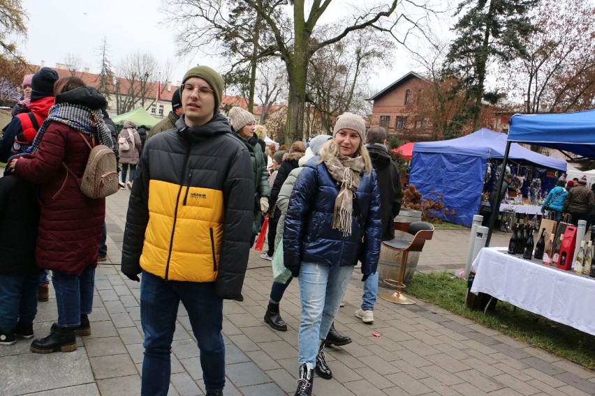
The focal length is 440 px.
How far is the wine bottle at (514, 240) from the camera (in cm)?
522.3
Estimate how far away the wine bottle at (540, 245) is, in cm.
508.6
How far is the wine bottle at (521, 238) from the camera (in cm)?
523.0
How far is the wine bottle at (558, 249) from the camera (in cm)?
482.8
